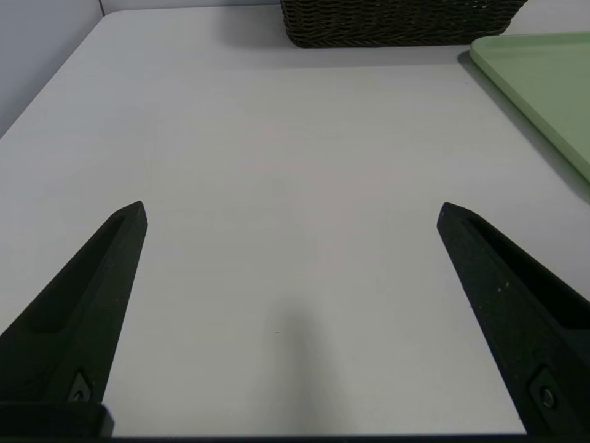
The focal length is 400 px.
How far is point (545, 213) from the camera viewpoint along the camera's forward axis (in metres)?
0.26

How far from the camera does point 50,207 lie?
25.5 cm

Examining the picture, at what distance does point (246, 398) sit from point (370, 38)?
15.61 inches

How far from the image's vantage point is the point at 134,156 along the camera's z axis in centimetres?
29.7

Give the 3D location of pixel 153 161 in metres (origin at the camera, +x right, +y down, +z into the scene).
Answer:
(-0.108, -0.046, 0.293)

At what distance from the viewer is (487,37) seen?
0.43 m

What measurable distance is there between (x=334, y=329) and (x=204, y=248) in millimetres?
90

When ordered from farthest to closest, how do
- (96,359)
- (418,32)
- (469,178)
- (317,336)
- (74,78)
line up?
(418,32)
(74,78)
(469,178)
(317,336)
(96,359)

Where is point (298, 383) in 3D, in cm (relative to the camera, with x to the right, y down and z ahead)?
(0.1, 7.2, 17.7)

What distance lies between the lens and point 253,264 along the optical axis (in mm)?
225

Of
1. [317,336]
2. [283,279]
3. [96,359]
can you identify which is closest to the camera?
[96,359]

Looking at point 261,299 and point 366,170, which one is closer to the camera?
point 261,299

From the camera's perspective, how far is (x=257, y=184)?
0.28 m

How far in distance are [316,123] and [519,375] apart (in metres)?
0.27

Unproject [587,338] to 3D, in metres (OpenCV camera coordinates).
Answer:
(0.053, 0.021, 0.076)

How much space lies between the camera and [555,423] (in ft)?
0.26

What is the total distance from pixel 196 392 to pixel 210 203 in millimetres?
126

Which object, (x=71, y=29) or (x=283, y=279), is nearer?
(x=283, y=279)

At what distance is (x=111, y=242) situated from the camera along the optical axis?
0.09m

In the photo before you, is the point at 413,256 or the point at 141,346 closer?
the point at 141,346

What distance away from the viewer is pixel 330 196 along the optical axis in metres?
0.27

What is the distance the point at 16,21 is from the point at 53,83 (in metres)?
0.06

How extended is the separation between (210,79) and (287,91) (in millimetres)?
82
